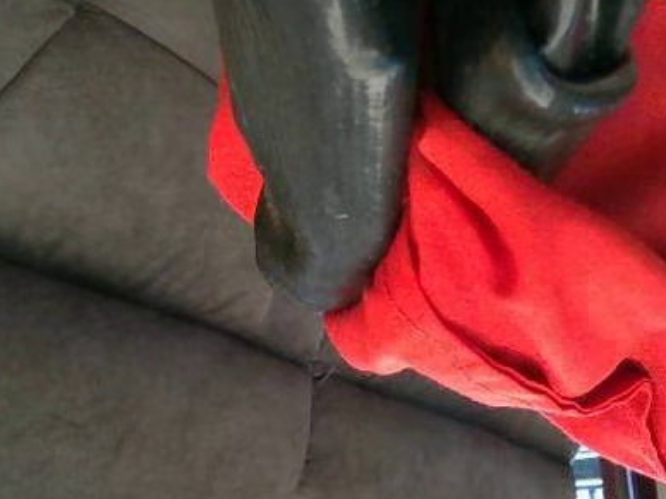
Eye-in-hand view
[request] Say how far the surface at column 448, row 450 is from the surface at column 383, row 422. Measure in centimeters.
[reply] Approximately 12cm.
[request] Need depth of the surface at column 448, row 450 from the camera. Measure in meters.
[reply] Approximately 0.87m.
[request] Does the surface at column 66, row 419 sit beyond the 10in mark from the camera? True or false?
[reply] True.
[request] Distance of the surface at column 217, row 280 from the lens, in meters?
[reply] Approximately 0.64m.
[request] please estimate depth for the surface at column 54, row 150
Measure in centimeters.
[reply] Approximately 51cm.
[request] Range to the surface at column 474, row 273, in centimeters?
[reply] Approximately 6cm.
